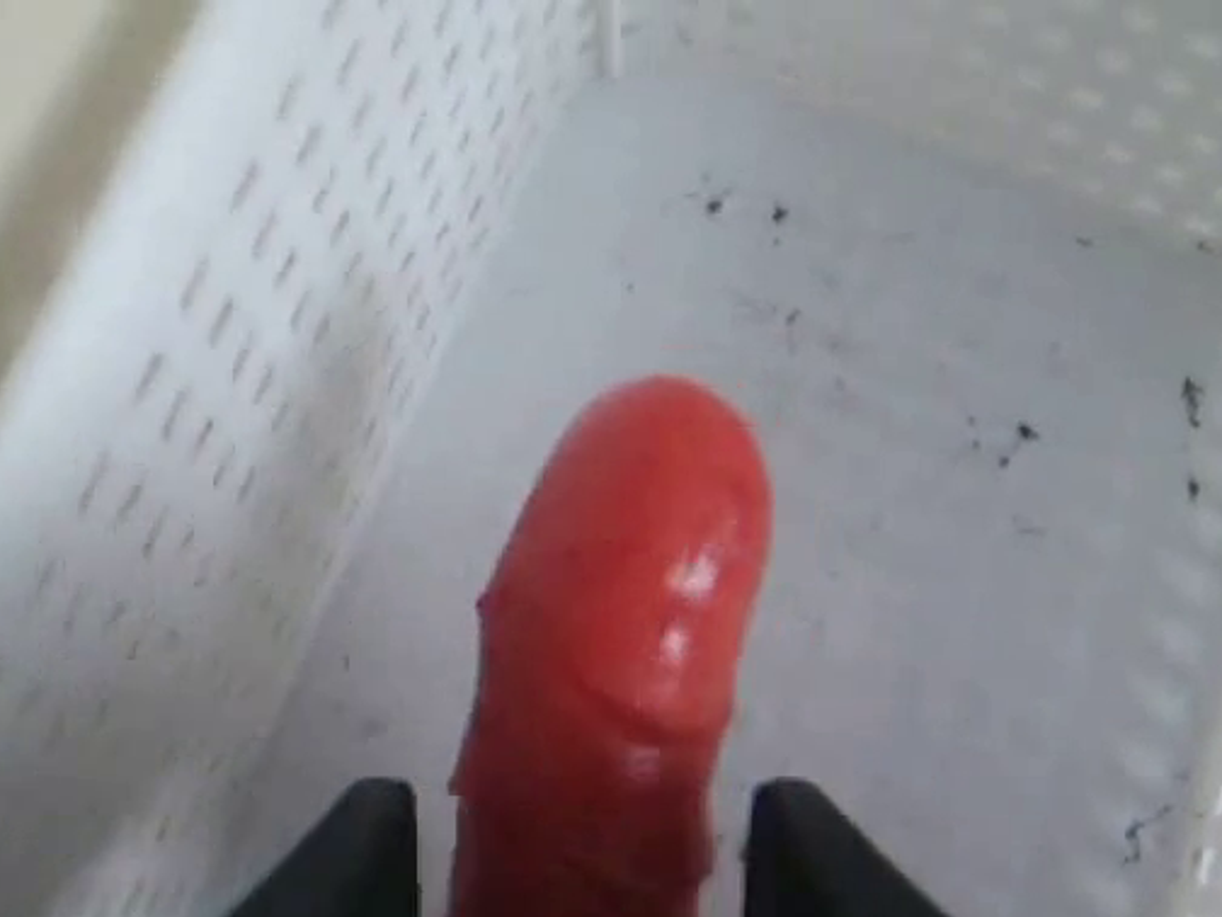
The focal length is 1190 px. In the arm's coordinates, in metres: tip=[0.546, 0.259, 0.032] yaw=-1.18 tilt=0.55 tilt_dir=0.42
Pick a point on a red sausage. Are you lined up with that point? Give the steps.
Red sausage: at (619, 631)
Where the gripper would land: (592, 870)
Error right in the image ~ 0.002 m
Error up in the image ~ 0.021 m
Image right, in the arm's axes = (cos(yaw), sin(yaw)) = (cos(-1.18), sin(-1.18)) = (0.381, -0.925)
Image up, in the arm's axes = (-sin(yaw), cos(yaw)) = (0.925, 0.381)
Move = error right * image right + error up * image up = 0.002 * (0.381, -0.925) + 0.021 * (0.925, 0.381) = (0.020, 0.006) m
Target = tip + move = (0.546, 0.259) + (0.020, 0.006) = (0.566, 0.265) m
Distance to move = sqrt(0.020**2 + 0.006**2) = 0.021 m
Lined up (within 0.02 m)? 0.021 >= 0.02, so no
